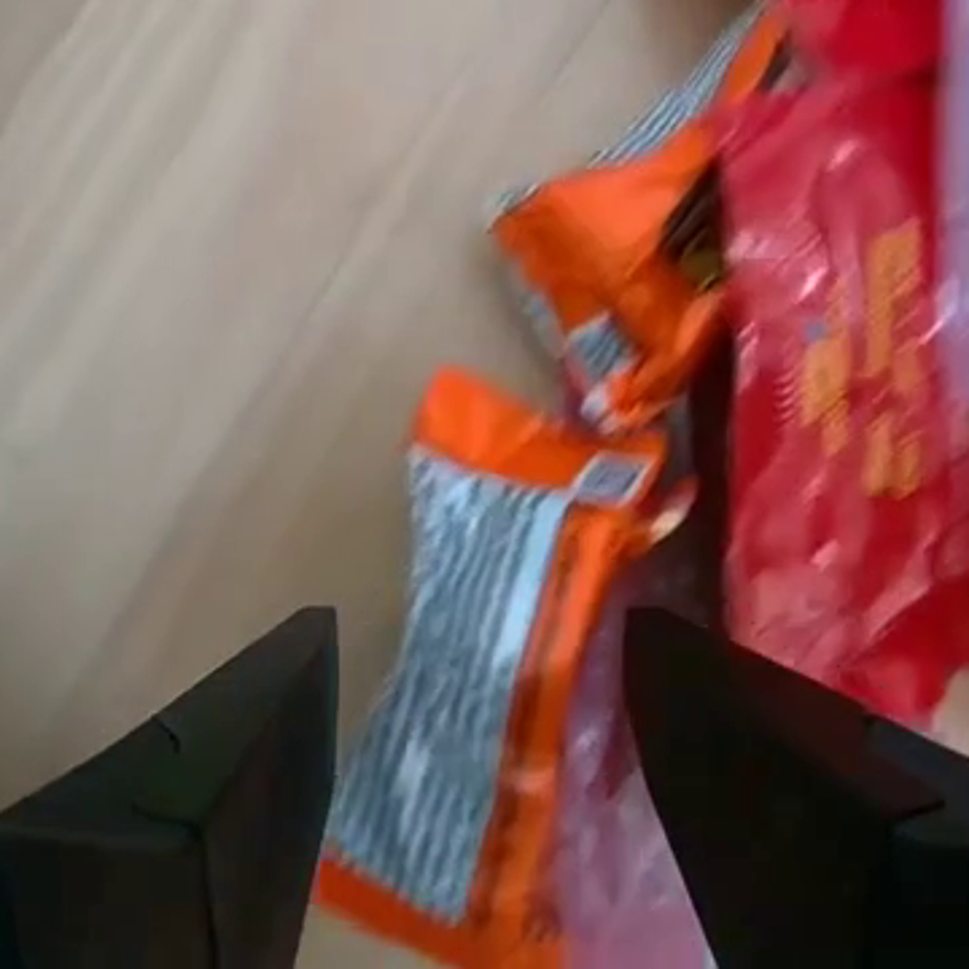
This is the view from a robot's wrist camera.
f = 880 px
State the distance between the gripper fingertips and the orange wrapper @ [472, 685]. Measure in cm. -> 0.6 centimeters
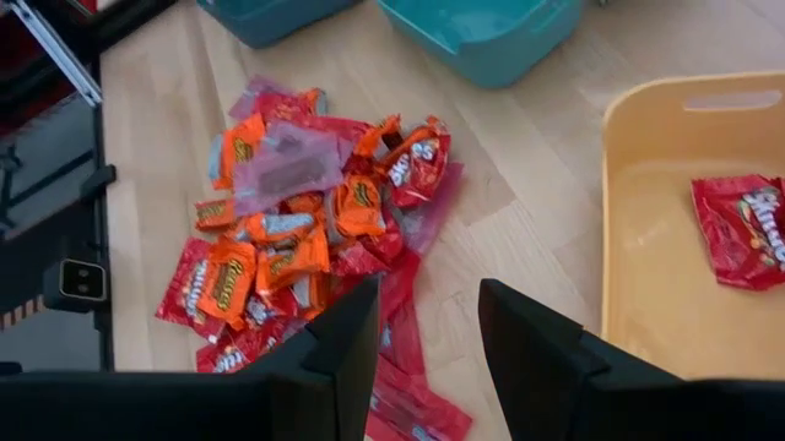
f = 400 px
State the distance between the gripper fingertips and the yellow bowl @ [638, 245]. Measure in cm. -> 23.5 centimeters
